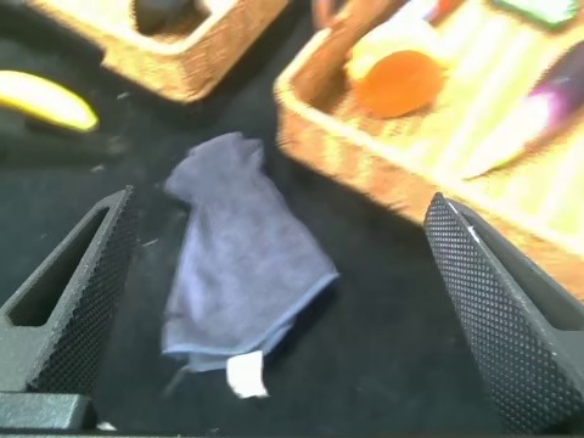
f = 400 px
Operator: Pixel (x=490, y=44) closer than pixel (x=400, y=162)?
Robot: No
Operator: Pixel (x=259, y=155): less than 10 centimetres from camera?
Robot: No
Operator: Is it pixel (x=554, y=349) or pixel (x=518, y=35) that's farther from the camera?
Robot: Pixel (x=518, y=35)
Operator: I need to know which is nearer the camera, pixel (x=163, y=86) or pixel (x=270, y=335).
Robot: Pixel (x=270, y=335)
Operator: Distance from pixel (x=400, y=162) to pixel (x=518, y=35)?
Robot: About 24.5 centimetres
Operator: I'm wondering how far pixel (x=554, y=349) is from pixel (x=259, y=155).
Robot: About 29.4 centimetres
